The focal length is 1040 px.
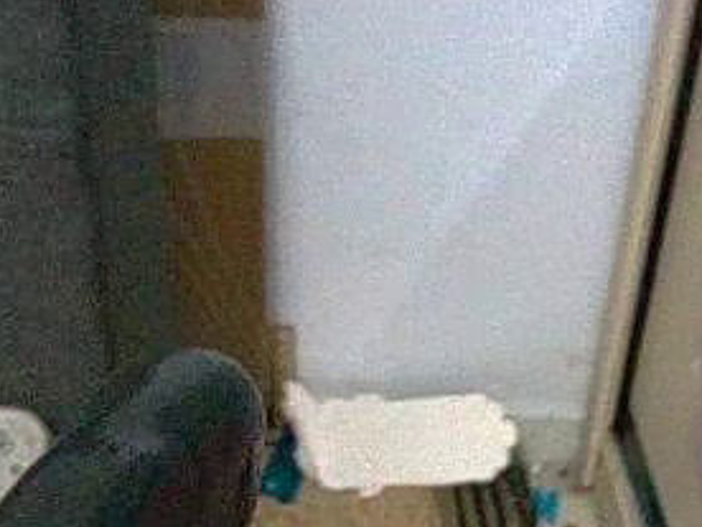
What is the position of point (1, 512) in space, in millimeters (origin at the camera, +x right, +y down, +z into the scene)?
(-24, 17, 74)

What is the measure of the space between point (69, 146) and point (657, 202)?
632mm

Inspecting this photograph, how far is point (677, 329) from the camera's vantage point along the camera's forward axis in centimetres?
99.0

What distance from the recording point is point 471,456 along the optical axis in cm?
113.8

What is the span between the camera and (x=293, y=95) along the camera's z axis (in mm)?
1073

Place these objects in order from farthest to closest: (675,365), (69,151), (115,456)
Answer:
(675,365) → (69,151) → (115,456)

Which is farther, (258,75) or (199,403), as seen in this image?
(258,75)

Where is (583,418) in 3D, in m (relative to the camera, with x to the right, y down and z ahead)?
(0.283, 0.190, 1.231)

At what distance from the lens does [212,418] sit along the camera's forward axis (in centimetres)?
8.8

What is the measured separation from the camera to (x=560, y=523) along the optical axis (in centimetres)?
116.6

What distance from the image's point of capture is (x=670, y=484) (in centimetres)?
97.7

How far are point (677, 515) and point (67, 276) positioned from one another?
0.603 metres

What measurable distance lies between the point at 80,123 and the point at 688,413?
0.596m

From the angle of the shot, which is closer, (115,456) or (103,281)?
(115,456)

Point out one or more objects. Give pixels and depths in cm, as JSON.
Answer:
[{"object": "small cardboard box", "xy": [392, 518], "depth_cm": 108.3}]

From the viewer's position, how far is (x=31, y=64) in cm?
62.8

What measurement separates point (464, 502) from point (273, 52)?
50.3 cm

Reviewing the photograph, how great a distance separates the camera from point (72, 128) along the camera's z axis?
0.650m
